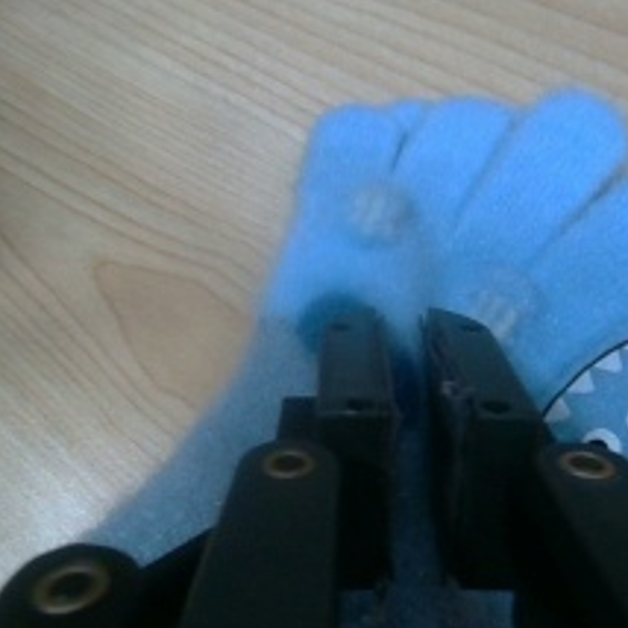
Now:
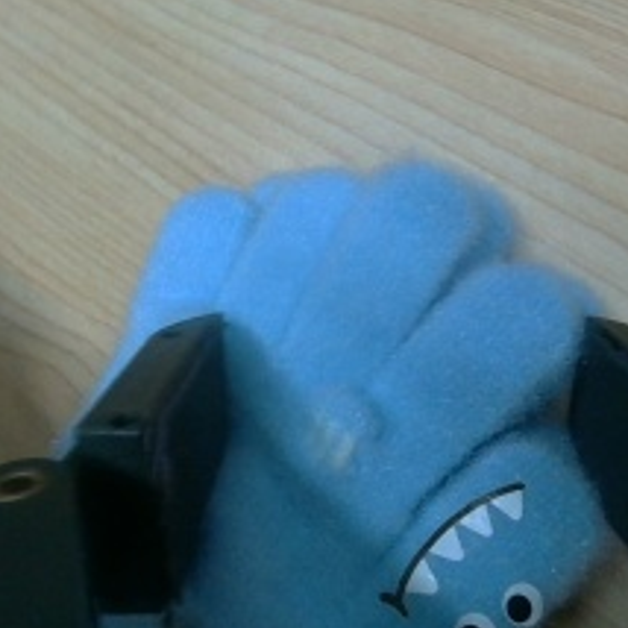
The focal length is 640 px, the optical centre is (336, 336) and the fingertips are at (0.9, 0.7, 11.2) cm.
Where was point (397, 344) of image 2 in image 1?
[556, 236]
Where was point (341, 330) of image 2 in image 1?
[509, 220]
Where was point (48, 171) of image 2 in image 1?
[160, 112]
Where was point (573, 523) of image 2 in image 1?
out of view
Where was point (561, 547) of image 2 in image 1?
out of view
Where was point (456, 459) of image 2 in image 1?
[605, 332]
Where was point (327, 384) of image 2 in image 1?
[494, 266]
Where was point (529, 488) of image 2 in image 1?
out of view
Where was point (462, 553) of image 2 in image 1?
[593, 387]
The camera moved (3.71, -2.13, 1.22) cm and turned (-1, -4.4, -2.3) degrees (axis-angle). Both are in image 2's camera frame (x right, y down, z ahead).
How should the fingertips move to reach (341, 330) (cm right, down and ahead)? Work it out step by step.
Match in image 1: (509, 220)
Lens distortion: small
Without the rotation = (509, 220) rotated by (1, 4.4, 2.3) degrees = (569, 214)
Disparity in x = 569 - 341 = 228 px
Pixels from centre = 569 - 336 = 233 px
Depth = (focal length · move right - pixels from centre · move ahead) / disparity = (640 · 3.71 - 233 · 1.22) / 228 = (2374.4 - 284.26) / 228 = 2090.14 / 228 = 9.2 cm
Right of the camera = (x - centre x) · depth / focal length = (341 - 336) · 9.2 / 640 = 0.1 cm
Down from the camera = (y - centre y) · depth / focal length = (330 - 336) · 9.2 / 640 = -0.1 cm
From the fingertips = (right, down, depth) - fingertips = (0.1, -0.1, 9.2) - (0.9, 0.7, 11.2) = (-0.8, -0.8, -2.0) cm
Between the fingers? maybe
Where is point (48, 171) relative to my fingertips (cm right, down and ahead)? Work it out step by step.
Match in image 1: (160, 112)
Lens distortion: small
Without the rotation = (160, 112) rotated by (1, 4.4, 2.3) degrees = (220, 98)
Disparity in x = 220 - 48 = 172 px
Pixels from centre = 220 - 336 = -116 px
Depth = (focal length · move right - pixels from centre · move ahead) / disparity = (640 · 3.71 - (-116) · 1.22) / 172 = (2374.4 - (-141.52)) / 172 = 2515.92 / 172 = 14.6 cm
Right of the camera = (x - centre x) · depth / focal length = (48 - 336) · 14.6 / 640 = -6.6 cm
Down from the camera = (y - centre y) · depth / focal length = (171 - 336) · 14.6 / 640 = -3.8 cm
From the fingertips = (right, down, depth) - fingertips = (-6.6, -3.8, 14.6) - (0.9, 0.7, 11.2) = (-7.5, -4.5, 3.4) cm
Between the fingers? no
